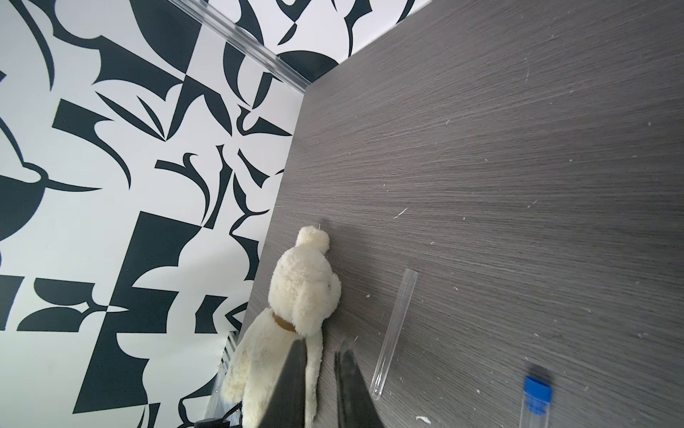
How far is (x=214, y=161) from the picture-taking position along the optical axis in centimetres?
63.1

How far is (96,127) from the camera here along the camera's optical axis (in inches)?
19.39

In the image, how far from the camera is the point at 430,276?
0.903ft

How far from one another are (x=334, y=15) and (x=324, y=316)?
55.3 centimetres

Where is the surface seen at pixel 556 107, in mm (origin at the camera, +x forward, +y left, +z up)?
(223, -212, 95)

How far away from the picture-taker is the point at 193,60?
585 millimetres

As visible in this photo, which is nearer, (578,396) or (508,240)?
(578,396)

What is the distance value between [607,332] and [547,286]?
3.9 cm

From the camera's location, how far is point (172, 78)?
0.563m

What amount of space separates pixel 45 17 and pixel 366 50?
24.04 inches

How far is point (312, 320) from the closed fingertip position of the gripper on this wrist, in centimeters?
22.5

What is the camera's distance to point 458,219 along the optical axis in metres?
0.267

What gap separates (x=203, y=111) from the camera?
1.991ft

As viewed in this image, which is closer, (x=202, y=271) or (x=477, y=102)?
(x=477, y=102)

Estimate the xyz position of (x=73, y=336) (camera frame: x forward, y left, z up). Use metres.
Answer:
(0.494, 0.531, -0.233)

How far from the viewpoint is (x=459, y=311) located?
242mm

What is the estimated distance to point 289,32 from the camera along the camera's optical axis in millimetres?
583

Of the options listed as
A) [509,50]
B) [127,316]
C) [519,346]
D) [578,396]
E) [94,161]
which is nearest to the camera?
[578,396]

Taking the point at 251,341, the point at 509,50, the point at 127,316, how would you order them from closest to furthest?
the point at 509,50, the point at 251,341, the point at 127,316

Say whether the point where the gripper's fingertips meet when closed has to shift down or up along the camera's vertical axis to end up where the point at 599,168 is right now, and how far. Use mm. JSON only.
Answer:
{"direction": "up", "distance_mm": 86}

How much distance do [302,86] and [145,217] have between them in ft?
1.763

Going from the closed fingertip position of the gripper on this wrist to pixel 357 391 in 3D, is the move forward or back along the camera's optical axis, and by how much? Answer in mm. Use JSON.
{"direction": "back", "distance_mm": 27}

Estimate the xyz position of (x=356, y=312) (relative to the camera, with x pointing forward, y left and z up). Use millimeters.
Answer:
(349, -38, -132)

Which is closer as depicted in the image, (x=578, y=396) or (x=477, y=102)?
(x=578, y=396)

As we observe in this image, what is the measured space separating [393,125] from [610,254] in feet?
0.944

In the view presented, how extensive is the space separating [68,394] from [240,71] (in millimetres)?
790

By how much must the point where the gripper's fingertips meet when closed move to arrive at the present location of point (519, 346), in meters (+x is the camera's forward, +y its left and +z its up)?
(0.105, -0.158, -0.051)
